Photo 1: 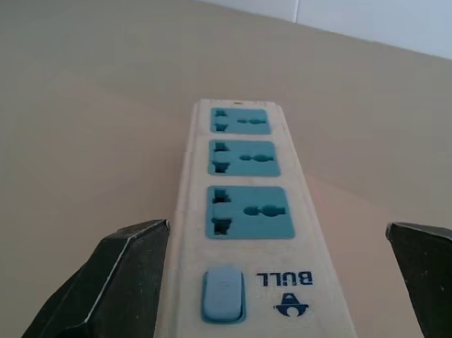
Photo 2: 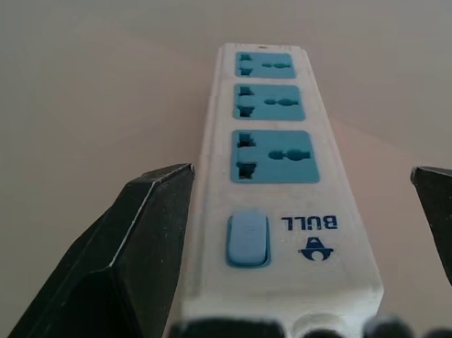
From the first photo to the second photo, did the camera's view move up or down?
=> Down.
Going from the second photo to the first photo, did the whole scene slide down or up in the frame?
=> Down.
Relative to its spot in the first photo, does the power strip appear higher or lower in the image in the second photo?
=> Higher.
